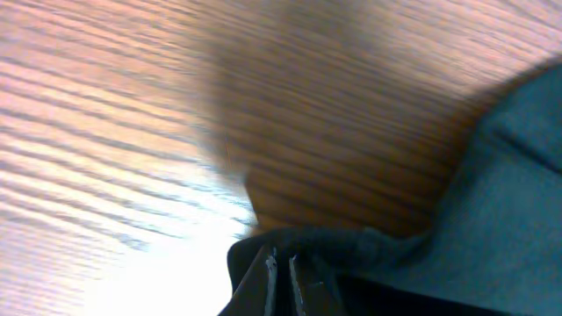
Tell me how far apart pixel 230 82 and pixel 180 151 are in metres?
0.047

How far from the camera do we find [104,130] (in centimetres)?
15.3

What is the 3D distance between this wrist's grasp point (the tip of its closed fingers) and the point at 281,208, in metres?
0.071

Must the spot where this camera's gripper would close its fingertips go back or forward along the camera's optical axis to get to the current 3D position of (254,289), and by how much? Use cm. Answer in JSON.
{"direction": "back", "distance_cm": 3.1}

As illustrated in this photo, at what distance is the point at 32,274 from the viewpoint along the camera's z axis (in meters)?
0.156

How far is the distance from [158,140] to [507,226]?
0.687 feet

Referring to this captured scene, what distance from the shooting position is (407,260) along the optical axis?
168mm

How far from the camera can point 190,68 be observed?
0.506 feet

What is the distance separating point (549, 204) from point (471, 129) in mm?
64

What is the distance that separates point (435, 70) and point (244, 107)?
115 millimetres

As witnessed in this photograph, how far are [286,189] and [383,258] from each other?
2.76 inches

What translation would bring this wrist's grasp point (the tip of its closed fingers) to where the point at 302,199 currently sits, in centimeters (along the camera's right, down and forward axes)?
(1.2, -1.0, 7.2)

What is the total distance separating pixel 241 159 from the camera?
0.162 m

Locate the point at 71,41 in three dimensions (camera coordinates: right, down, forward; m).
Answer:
(-0.110, -0.061, 0.147)

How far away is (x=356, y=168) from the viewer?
168mm

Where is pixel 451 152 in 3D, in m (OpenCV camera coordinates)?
(0.103, -0.004, 0.173)

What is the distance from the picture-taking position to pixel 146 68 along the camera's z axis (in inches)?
5.97

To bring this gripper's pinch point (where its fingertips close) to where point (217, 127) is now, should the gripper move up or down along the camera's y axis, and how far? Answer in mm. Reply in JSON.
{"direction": "up", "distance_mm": 51}

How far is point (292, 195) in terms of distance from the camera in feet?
0.544

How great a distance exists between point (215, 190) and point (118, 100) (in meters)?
0.071

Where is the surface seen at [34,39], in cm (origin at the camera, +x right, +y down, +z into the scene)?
(-12.7, -6.1, 14.5)

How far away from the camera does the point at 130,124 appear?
6.06 inches
